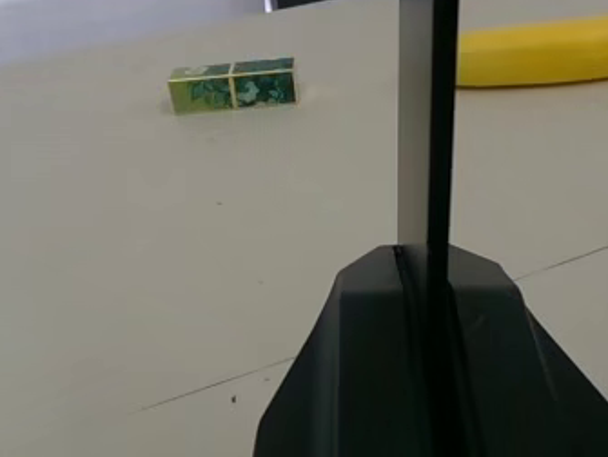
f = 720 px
The depth at the surface at <44, 46> is 69.3 cm.
The 3D distance between the surface at <356, 314> and the surface at <474, 274> comes to 1.4 cm.
Of the two, the surface at <427, 325> and the surface at <547, 62>, the one nearest the camera is the surface at <427, 325>.
In this image, the depth of the surface at <407, 367> is roughly 6.9 cm.
The range from the camera to the surface at <322, 93> is 42.9 cm.
